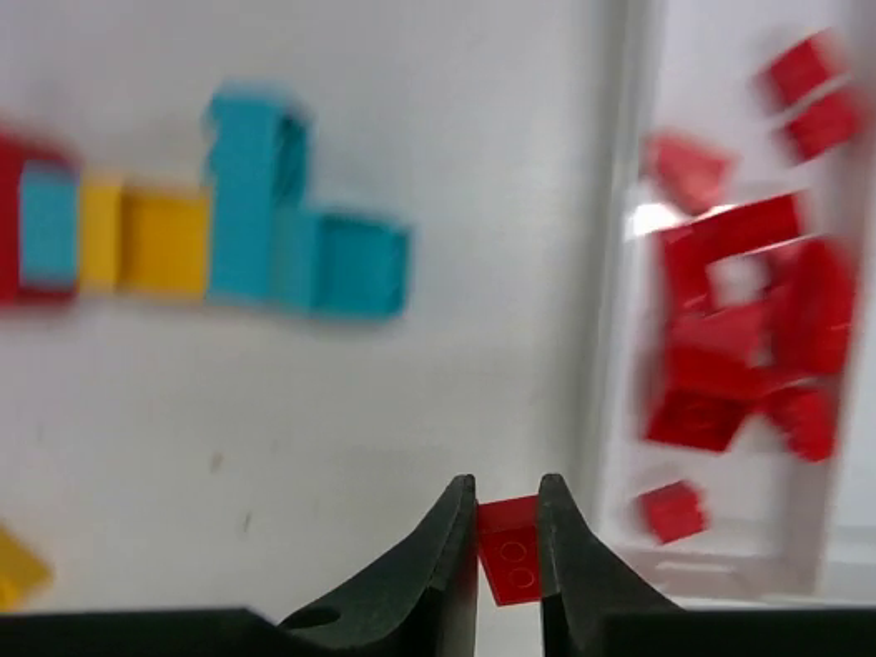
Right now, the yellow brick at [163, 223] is 13 centimetres from the gripper tips.
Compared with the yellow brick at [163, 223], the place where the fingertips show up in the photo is lower.
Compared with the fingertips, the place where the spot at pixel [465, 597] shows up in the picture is lower.
